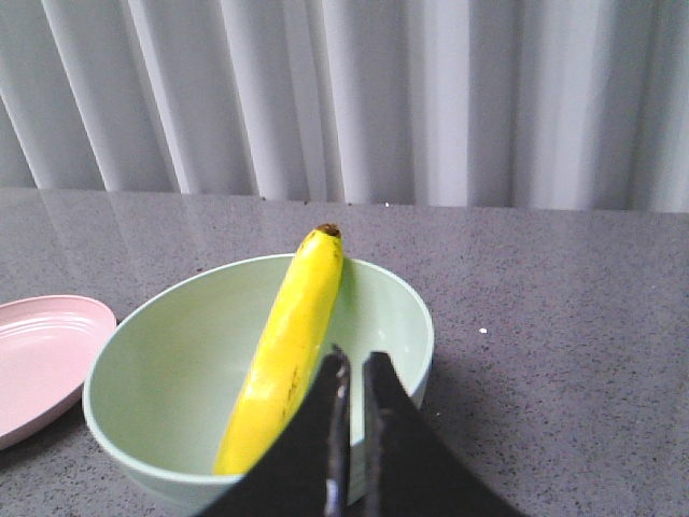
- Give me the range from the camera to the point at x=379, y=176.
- roughly 69.9 cm
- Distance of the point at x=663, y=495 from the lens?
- roughly 29.8 cm
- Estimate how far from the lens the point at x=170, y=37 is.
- roughly 69.9 cm
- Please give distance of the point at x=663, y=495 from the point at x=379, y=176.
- roughly 48.4 cm
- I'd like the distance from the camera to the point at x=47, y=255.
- roughly 66.9 cm
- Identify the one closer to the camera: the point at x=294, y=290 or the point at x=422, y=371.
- the point at x=422, y=371
